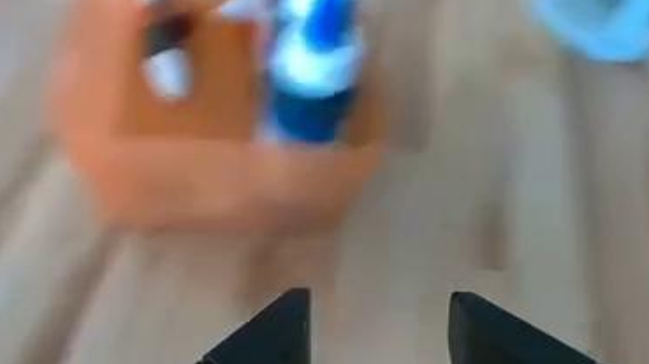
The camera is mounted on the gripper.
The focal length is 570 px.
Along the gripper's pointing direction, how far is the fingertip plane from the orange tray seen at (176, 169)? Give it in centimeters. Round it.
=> 11 cm
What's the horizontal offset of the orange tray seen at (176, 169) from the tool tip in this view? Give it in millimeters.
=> Left 71 mm
